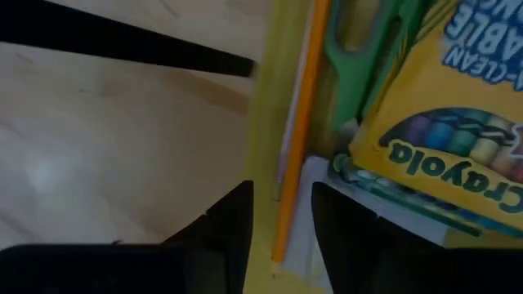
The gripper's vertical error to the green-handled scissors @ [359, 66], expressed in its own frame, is 5 cm up.
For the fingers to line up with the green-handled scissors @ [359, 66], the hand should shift 4 cm to the right.
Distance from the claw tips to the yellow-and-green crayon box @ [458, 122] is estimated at 7 cm.
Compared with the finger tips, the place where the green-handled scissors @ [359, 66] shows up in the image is higher.
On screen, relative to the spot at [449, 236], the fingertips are higher.
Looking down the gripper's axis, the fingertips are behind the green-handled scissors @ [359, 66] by 4 cm.
